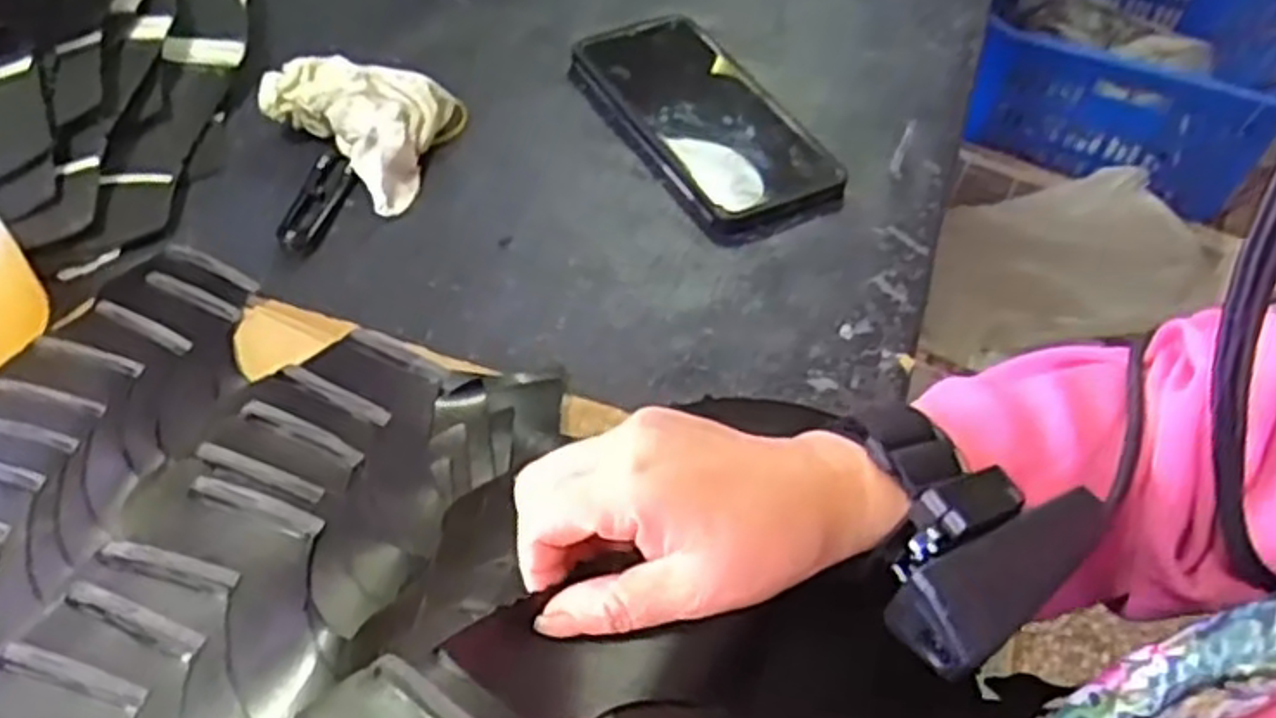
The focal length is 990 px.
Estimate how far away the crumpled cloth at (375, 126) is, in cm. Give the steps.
Edge pixels: (264, 75), (416, 198)
Real size across the line of sight ~ 9.8 cm
Apparent size = sqrt((416 - 264)**2 + (198 - 75)**2) = 196 px
Distance from the camera = focal length * real size / apparent size = 990 * 9.8 / 196 = 49.5 cm
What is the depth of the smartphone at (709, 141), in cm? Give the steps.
Edge pixels: (607, 30), (795, 218)
Real size across the line of sight ~ 14.2 cm
Apparent size = sqrt((795 - 607)**2 + (218 - 30)**2) = 266 px
Distance from the camera = focal length * real size / apparent size = 990 * 14.2 / 266 = 52.8 cm
